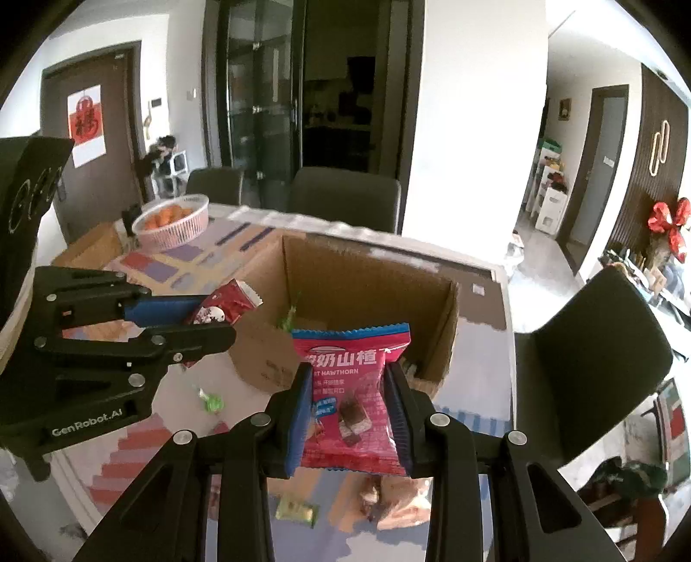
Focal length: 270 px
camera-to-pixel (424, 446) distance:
7 centimetres
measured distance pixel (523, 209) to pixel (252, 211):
387 centimetres
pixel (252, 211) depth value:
77 centimetres
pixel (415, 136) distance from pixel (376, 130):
41 centimetres
